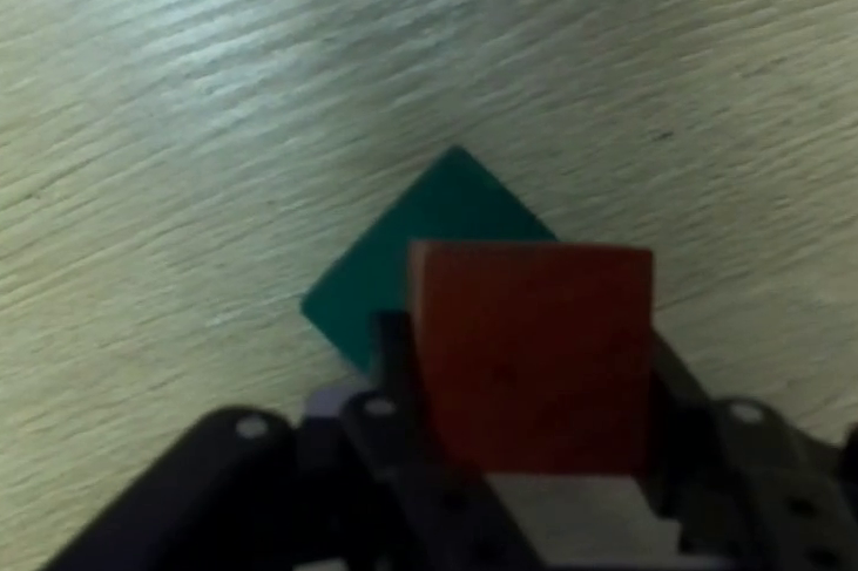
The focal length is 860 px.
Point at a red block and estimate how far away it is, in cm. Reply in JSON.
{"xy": [535, 353], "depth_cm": 14.6}
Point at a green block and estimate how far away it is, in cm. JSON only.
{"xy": [441, 211], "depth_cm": 18.7}
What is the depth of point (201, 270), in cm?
22.7
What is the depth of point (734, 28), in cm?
22.5
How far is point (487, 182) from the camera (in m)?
0.18
